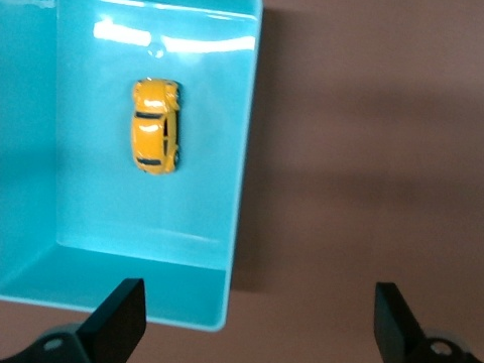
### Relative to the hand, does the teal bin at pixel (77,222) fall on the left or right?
Left.

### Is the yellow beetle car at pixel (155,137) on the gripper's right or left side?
Left.

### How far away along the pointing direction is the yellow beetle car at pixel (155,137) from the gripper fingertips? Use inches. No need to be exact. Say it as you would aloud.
Ten inches.

